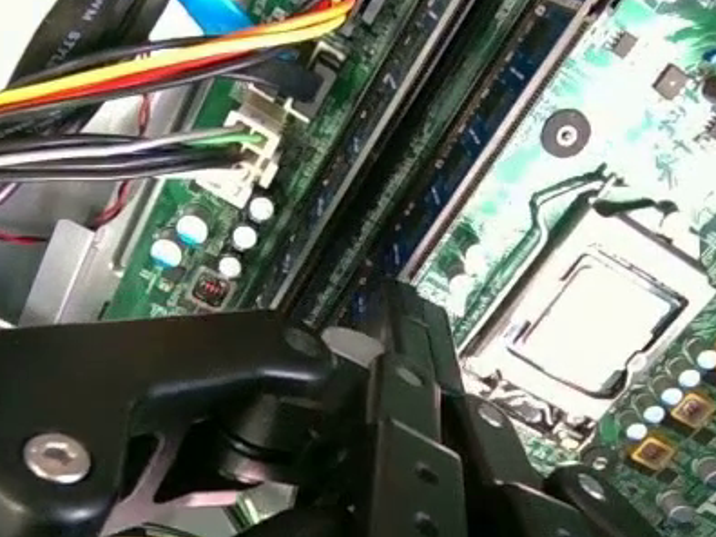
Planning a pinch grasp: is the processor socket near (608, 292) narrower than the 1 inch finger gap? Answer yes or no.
no
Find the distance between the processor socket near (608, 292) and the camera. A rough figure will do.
8 inches
